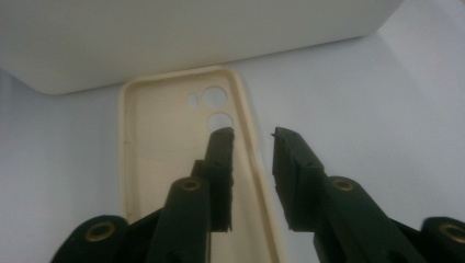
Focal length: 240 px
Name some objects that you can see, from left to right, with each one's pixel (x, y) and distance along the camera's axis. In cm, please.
- white box: [52, 46]; 12.3 cm
- beige phone case: [168, 121]; 16.2 cm

